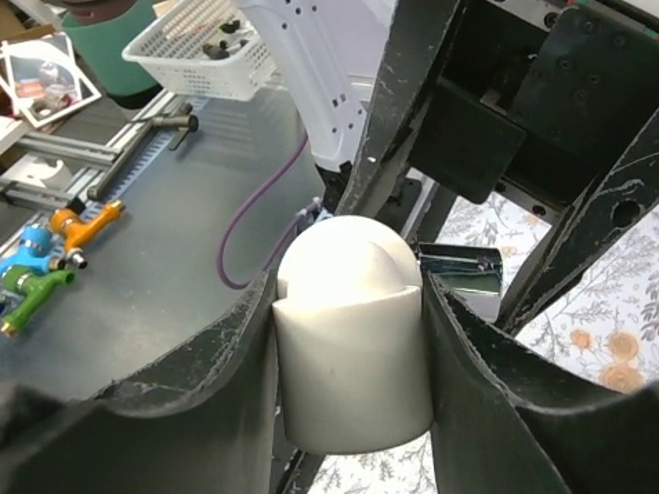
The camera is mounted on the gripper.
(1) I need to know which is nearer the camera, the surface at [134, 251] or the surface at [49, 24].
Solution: the surface at [134, 251]
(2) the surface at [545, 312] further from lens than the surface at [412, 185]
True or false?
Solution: false
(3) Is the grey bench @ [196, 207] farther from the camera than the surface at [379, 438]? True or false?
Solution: true
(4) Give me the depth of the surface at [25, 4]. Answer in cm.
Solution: 300 cm
